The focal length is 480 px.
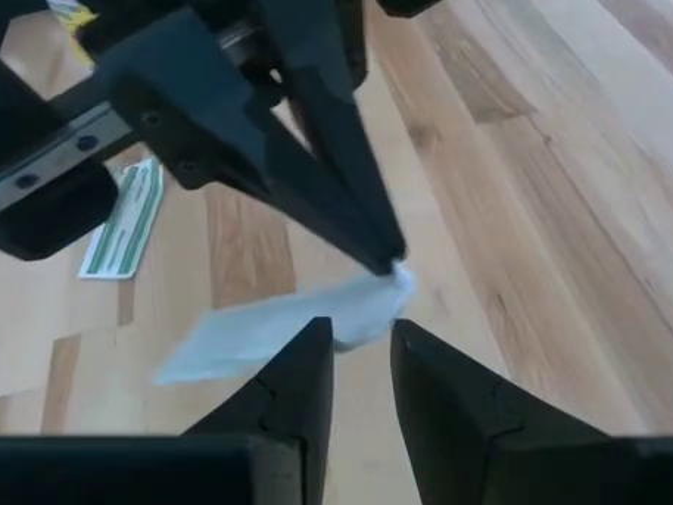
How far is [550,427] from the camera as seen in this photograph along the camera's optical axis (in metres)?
0.06

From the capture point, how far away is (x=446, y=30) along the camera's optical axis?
37.3 centimetres

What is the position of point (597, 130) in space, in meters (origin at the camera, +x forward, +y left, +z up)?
(0.296, -0.159, 0.075)

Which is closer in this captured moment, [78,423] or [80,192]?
[80,192]

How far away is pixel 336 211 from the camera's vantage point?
0.397 ft

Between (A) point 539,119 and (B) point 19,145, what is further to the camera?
(A) point 539,119

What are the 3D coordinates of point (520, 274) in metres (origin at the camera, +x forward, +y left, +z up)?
(0.245, -0.093, -0.011)

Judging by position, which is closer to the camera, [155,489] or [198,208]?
[155,489]

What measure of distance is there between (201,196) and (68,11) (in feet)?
0.59

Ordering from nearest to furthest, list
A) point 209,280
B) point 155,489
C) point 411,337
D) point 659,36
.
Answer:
point 155,489 → point 411,337 → point 209,280 → point 659,36

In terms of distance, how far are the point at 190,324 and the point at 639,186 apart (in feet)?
0.84

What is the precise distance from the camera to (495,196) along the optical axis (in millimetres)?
275

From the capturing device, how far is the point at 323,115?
12.5 centimetres

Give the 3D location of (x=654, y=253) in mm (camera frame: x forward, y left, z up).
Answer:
(244, -159, -1)

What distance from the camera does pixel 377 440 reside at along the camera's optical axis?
0.21 m

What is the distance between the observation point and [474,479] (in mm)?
64

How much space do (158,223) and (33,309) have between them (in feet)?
0.28

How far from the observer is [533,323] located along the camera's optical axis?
0.23 meters

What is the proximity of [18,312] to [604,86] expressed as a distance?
0.39 m

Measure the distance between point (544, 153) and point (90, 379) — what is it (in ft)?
0.92

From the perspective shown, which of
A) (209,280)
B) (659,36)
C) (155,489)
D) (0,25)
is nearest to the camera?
(155,489)

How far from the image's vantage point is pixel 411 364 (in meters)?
0.09

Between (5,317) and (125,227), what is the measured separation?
82 mm
